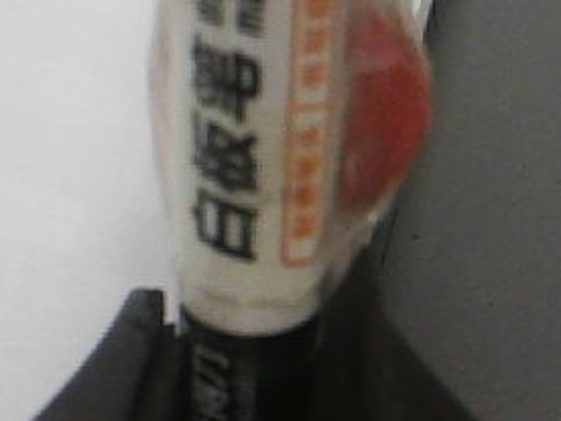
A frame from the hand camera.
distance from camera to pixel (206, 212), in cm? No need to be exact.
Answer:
9cm
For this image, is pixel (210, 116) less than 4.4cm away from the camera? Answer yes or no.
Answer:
no
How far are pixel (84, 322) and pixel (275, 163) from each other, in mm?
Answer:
265mm
